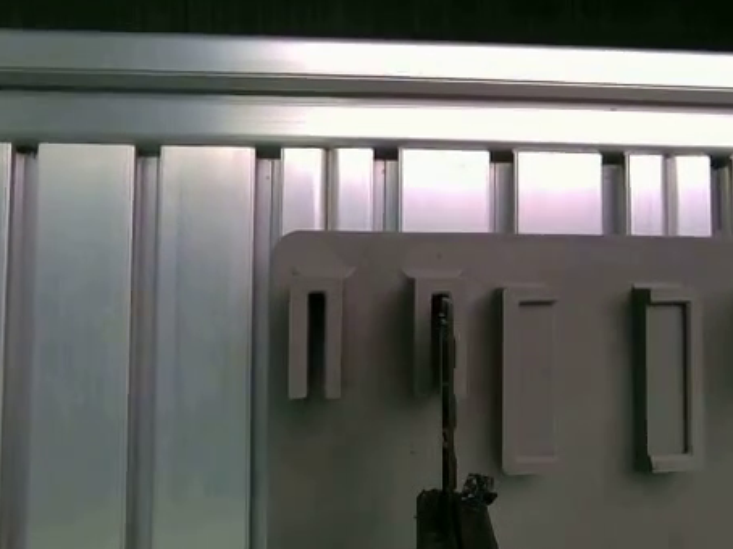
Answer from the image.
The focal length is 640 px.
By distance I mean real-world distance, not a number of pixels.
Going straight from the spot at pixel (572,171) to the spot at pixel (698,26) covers 104 cm.
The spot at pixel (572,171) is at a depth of 21 cm.
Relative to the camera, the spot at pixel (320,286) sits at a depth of 19 cm.
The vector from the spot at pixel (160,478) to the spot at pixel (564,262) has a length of 15 cm.
